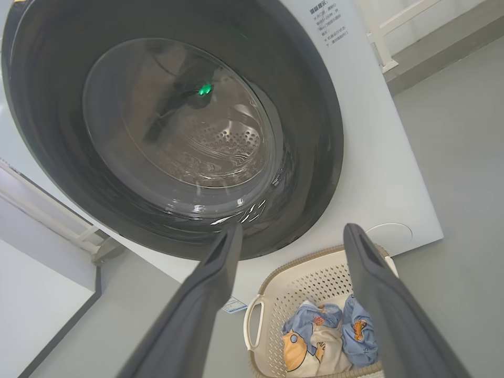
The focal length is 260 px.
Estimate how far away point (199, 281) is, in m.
0.077
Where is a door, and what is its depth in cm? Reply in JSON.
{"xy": [170, 126], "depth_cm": 42.8}
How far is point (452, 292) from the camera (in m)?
0.475
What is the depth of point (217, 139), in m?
0.443
